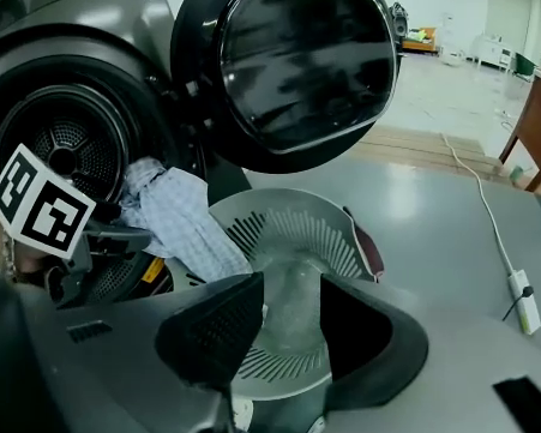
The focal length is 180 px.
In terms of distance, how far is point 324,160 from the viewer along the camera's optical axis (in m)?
0.431

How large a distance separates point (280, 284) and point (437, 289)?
1.428 feet

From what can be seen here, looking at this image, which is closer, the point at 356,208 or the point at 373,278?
the point at 373,278

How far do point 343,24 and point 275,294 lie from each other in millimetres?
638

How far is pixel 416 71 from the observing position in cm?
183.9

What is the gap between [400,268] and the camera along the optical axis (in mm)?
420

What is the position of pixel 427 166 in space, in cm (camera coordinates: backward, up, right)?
(-67.4, 22.8, 77.5)

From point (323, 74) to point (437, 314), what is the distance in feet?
1.971

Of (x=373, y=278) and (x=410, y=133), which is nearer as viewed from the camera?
(x=373, y=278)

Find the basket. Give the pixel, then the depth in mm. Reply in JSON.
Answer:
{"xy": [306, 227], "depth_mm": 402}

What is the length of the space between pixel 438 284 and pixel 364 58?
572 mm

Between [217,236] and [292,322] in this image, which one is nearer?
[217,236]

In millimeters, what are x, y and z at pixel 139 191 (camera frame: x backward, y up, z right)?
(-327, 43, -264)

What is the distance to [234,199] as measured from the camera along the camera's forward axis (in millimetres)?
359

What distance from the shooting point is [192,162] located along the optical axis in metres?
0.349

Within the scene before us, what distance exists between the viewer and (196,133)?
0.976 feet

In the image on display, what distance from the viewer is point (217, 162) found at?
400 millimetres

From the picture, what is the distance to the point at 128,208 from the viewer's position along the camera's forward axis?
308 millimetres
